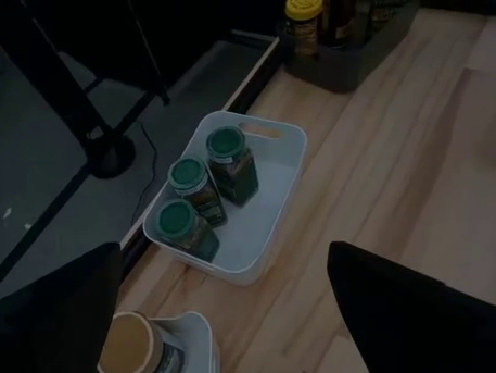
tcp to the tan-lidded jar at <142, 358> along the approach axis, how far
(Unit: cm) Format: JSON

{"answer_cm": 13.5}

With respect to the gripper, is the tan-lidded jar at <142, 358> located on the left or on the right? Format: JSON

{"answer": "left"}

